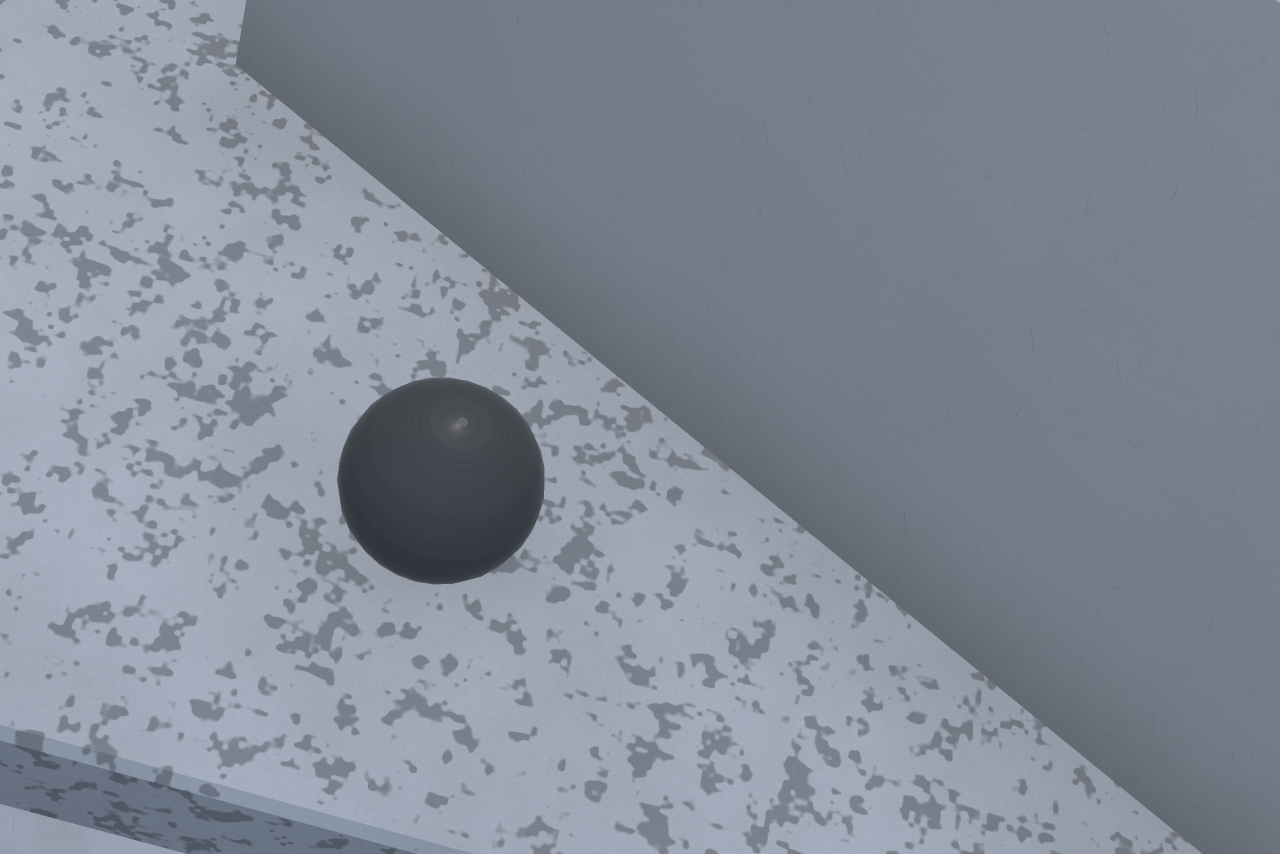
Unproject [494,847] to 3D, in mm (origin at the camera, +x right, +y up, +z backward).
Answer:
(-27, -77, -385)

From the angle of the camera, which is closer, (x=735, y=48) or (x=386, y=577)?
(x=735, y=48)

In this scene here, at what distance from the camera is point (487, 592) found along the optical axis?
41.7 cm

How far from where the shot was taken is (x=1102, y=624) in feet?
1.34

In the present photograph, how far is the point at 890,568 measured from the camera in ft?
1.43

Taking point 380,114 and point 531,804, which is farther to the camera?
point 380,114

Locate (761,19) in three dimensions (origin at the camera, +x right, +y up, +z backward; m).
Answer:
(0.022, 0.073, -0.375)

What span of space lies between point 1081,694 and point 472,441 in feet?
0.44

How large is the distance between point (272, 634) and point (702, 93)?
131mm

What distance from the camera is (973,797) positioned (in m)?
0.42

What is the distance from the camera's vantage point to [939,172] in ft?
1.21

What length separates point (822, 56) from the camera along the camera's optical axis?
1.216 feet

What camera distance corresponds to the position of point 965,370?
392 millimetres

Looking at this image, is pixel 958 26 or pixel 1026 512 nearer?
pixel 958 26

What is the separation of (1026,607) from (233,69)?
0.21m

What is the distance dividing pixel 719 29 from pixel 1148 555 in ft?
0.41

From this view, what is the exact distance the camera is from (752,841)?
401mm
